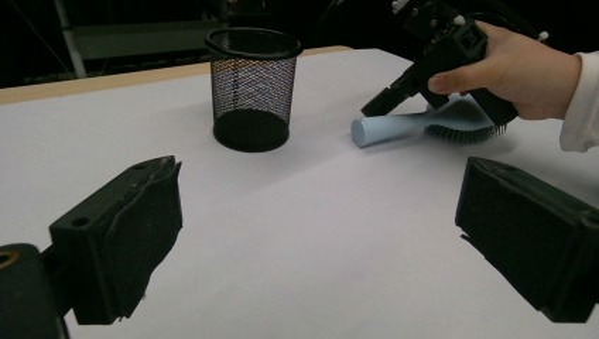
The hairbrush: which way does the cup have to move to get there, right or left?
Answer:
right
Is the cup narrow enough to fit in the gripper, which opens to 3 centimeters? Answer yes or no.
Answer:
no
